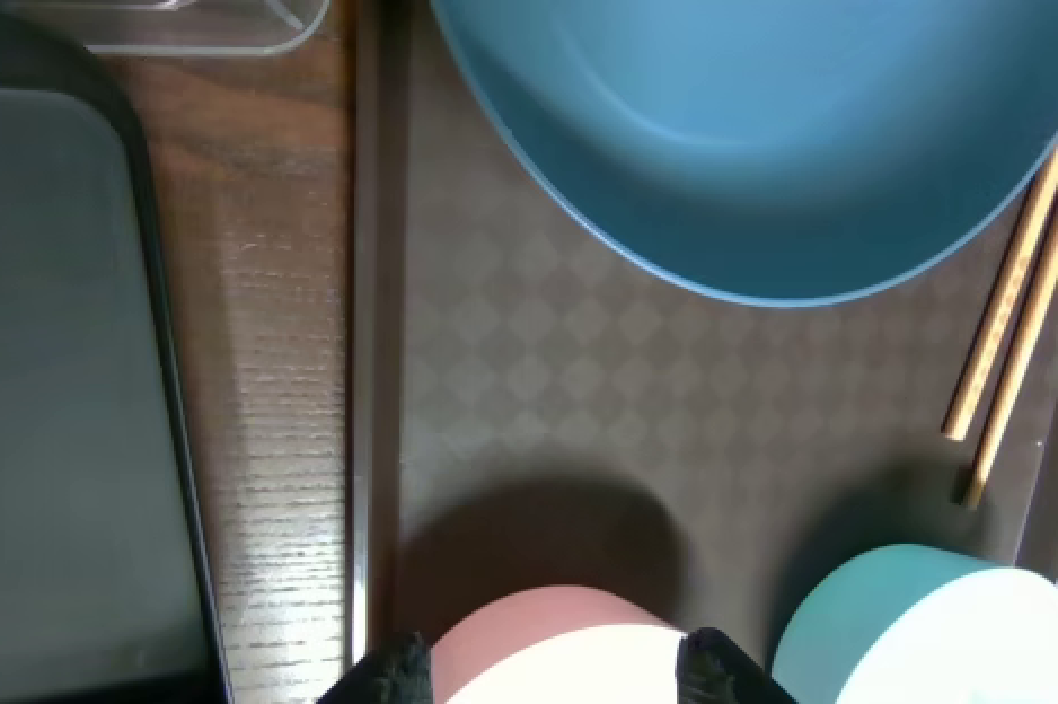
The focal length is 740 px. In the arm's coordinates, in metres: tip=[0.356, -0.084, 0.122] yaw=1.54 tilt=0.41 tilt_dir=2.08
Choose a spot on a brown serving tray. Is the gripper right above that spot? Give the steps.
Brown serving tray: pixel (637, 438)
Where the gripper would land: (390, 419)
Gap right in the image ≈ 0.079 m
Gap up in the image ≈ -0.013 m
Image right, in the arm's axes = (cos(yaw), sin(yaw)) = (cos(1.54), sin(1.54)) = (0.031, 1.000)
Image up, in the arm's axes = (-sin(yaw), cos(yaw)) = (-1.000, 0.031)
Move = gap right * image right + gap up * image up = 0.079 * (0.031, 1.000) + (-0.013) * (-1.000, 0.031) = (0.015, 0.079) m
Goal = tip + move = (0.356, -0.084) + (0.015, 0.079) = (0.371, -0.005) m
Distance to move = sqrt(0.015^2 + 0.079^2) = 0.080 m
Lined up (within 0.02 m)? 0.080 >= 0.02, so no
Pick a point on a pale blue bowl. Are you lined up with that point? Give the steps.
Pale blue bowl: pixel (953, 641)
Where the gripper would land: (390, 419)
Gap right in the image ≈ 0.220 m
Gap up in the image ≈ -0.108 m
Image right, in the arm's axes = (cos(yaw), sin(yaw)) = (cos(1.54), sin(1.54)) = (0.031, 1.000)
Image up, in the arm's axes = (-sin(yaw), cos(yaw)) = (-1.000, 0.031)
Move = gap right * image right + gap up * image up = 0.220 * (0.031, 1.000) + (-0.108) * (-1.000, 0.031) = (0.115, 0.217) m
Goal = tip + move = (0.356, -0.084) + (0.115, 0.217) = (0.471, 0.133) m
Distance to move = sqrt(0.115^2 + 0.217^2) = 0.246 m
Lined up (within 0.02 m)? 0.246 >= 0.02, so no
